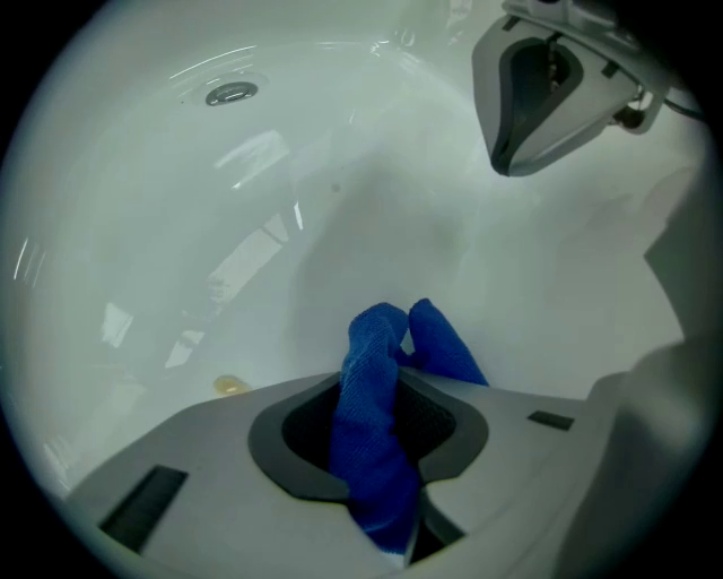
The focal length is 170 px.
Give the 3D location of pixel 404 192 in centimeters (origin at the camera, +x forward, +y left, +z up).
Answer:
(14.1, -3.8, 8.7)

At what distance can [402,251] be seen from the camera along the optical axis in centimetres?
12.4

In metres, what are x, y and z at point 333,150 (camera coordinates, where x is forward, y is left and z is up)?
(0.128, 0.026, 0.124)

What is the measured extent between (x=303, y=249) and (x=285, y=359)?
0.214 ft

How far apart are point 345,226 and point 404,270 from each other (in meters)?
0.053

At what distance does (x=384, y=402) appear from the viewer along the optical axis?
2.77 inches

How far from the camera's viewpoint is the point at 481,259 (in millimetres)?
139

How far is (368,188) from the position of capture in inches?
5.11

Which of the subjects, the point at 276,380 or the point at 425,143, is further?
the point at 425,143

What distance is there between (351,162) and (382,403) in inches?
6.99

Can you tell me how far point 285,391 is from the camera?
0.221 ft

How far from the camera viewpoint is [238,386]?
7.1 cm

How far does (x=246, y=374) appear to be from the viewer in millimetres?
75

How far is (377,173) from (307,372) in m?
0.165

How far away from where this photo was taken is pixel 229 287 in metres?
0.082

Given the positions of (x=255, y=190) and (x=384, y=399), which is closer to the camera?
(x=384, y=399)

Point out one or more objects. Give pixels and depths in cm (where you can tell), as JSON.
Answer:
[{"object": "drain", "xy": [232, 94]}, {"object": "cloth", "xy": [384, 374], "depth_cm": 7.6}]

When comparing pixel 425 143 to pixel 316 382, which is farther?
pixel 425 143
